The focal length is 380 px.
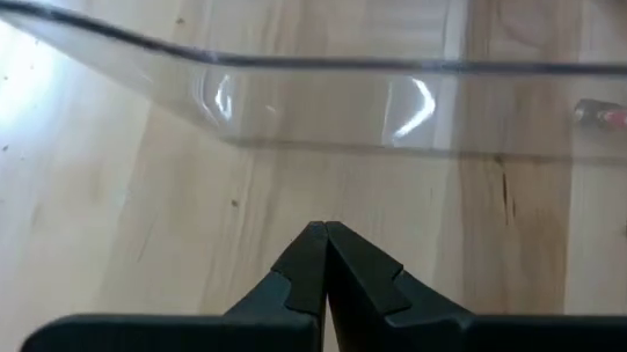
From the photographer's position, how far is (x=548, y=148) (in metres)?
0.154

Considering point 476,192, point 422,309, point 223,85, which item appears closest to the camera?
point 422,309

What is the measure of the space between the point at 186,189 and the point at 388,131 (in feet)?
0.309

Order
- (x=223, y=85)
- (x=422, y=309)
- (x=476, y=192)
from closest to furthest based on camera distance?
(x=422, y=309) → (x=476, y=192) → (x=223, y=85)

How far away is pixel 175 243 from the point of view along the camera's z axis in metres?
0.165

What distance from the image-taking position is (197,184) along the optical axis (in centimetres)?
16.9

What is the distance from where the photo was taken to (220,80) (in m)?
0.178

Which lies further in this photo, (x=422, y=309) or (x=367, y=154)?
(x=367, y=154)

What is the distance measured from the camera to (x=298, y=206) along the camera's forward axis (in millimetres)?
161

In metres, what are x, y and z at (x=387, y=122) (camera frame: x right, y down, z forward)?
(0.032, -0.023, 0.164)

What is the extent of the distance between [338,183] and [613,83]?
11.7 cm

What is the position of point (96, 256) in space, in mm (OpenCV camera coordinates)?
(-100, 37, 168)

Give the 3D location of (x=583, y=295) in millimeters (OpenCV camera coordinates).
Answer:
(99, 44, 142)

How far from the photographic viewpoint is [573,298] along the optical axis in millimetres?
142

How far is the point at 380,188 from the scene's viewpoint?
0.159 metres

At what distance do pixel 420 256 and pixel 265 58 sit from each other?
112mm

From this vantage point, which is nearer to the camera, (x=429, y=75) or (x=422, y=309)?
(x=422, y=309)

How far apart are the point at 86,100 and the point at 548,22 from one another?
0.219 m

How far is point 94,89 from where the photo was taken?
18.5 centimetres

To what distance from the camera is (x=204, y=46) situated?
183 mm

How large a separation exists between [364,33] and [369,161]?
61 mm

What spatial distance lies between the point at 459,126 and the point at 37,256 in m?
0.202
